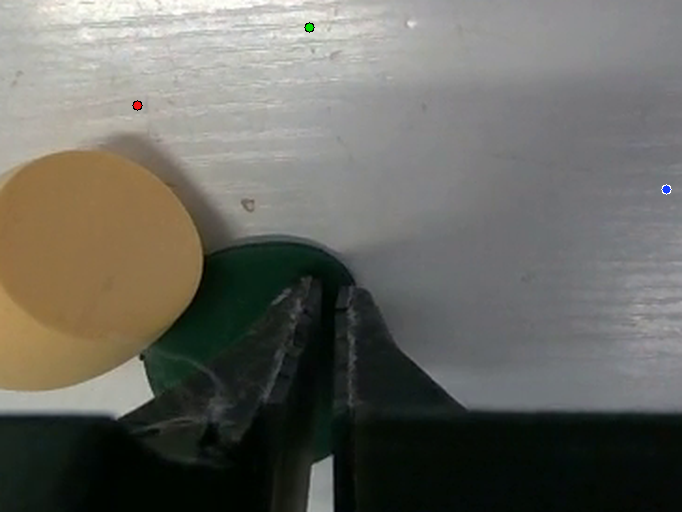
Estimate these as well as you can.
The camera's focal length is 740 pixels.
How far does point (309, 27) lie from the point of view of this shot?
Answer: Around 13.4 cm
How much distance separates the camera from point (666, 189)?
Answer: Around 13.7 cm
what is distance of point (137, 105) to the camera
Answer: Around 14.4 cm
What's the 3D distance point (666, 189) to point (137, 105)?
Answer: Around 10.3 cm
